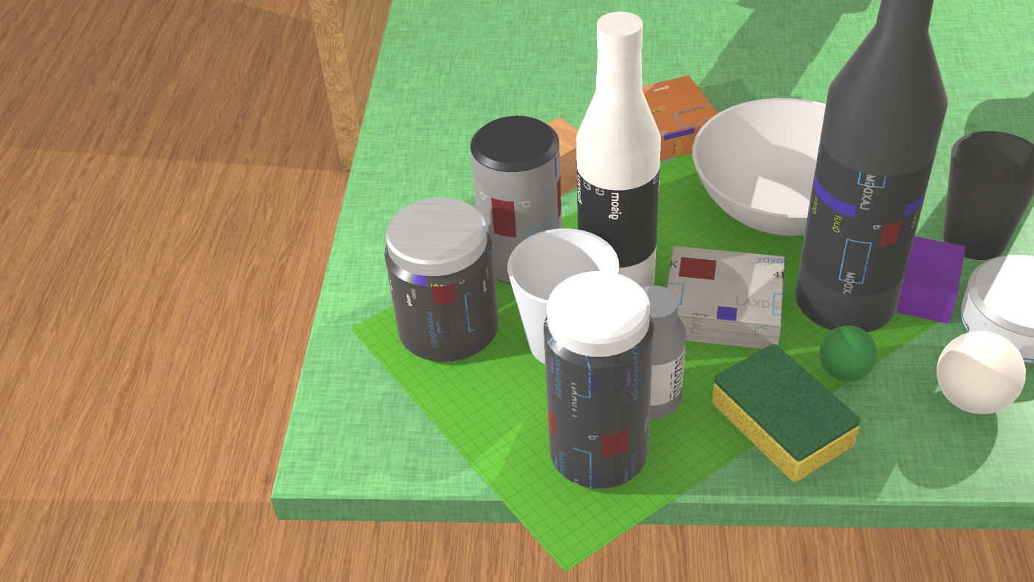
- Is the spot at column 259, row 40 or is the sponge located at column 785, row 412 the farther one from the camera? Format: JSON
- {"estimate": "spot at column 259, row 40"}
- what is distance of the ball located at column 848, row 353 to the camera
Measure in cm. Format: JSON
- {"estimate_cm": 80.3}
- distance camera the can located at column 516, row 182
Measure in cm. Format: JSON
- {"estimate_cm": 84.0}
